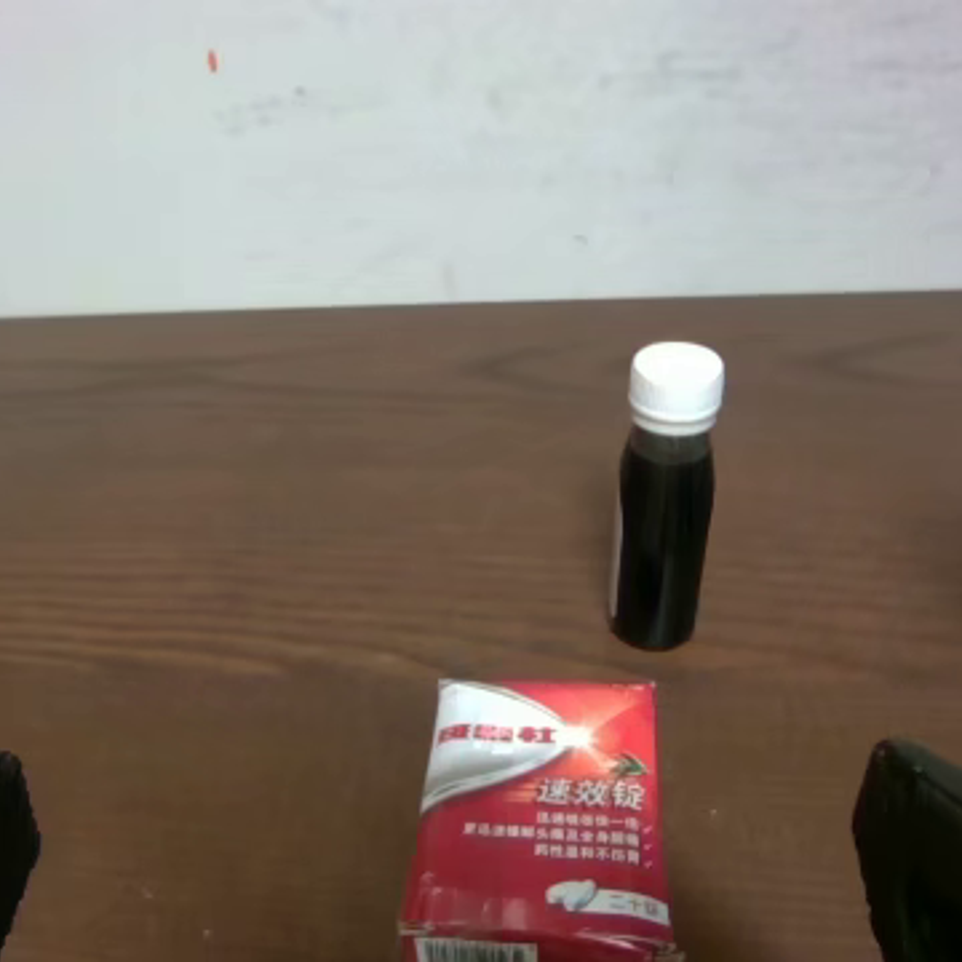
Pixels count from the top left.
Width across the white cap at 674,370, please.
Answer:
~1.1in
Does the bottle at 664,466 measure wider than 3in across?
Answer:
nope
